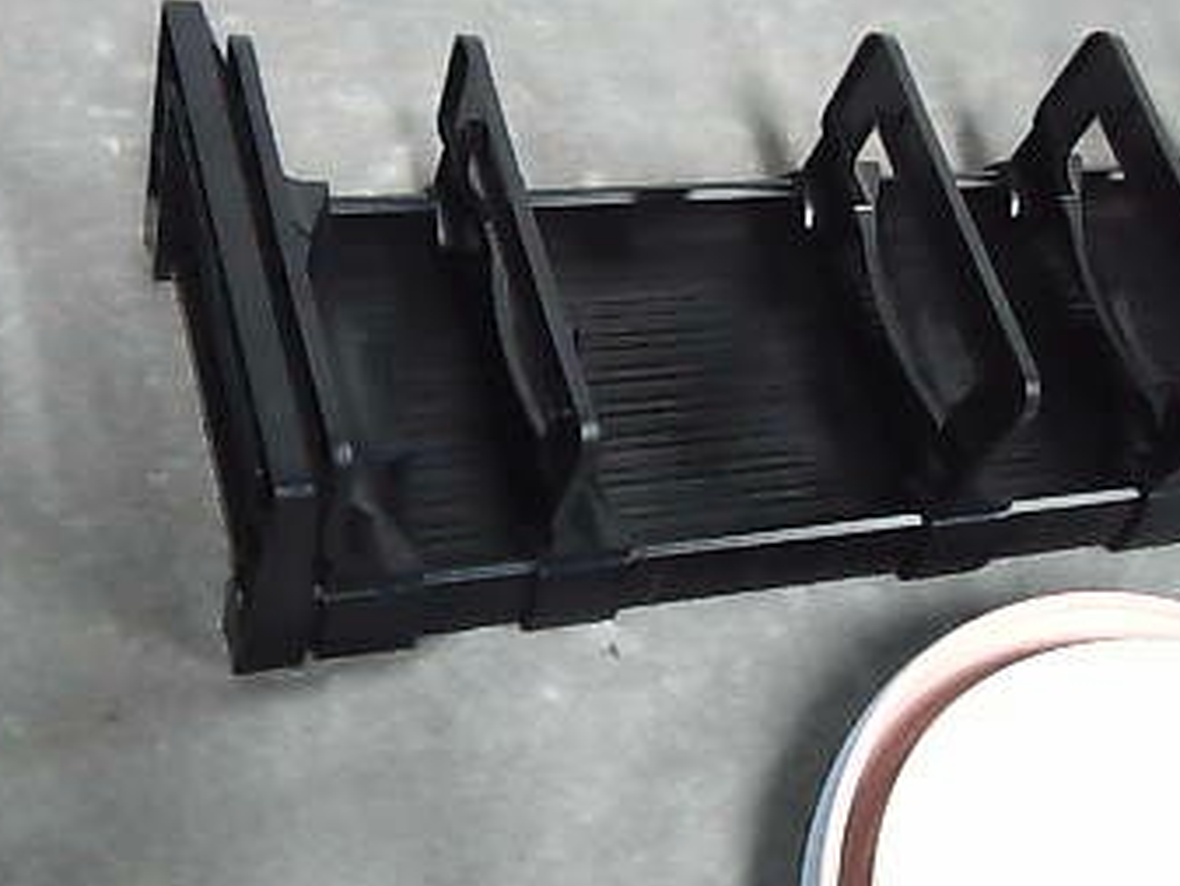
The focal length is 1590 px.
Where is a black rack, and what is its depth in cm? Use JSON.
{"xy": [495, 400], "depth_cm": 39.3}
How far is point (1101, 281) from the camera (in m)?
0.435
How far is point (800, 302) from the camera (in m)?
0.433
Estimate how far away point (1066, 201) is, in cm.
43.9
